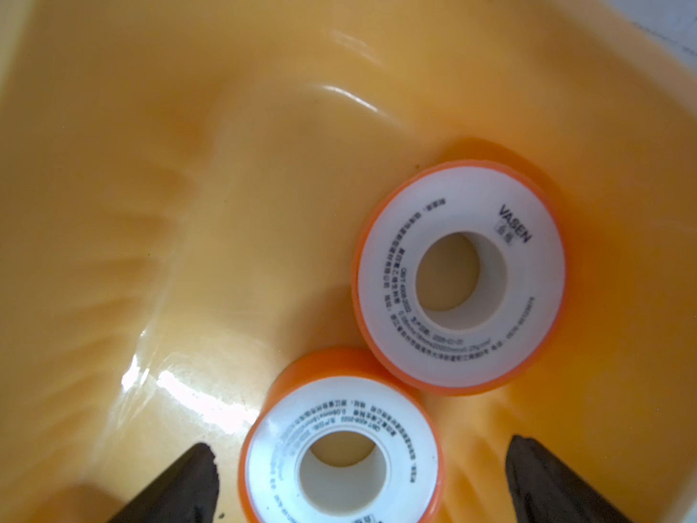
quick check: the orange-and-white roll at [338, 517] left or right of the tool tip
left
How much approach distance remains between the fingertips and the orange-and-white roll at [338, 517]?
around 6 mm
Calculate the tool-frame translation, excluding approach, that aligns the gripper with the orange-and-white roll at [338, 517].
left by 10 mm, down by 38 mm
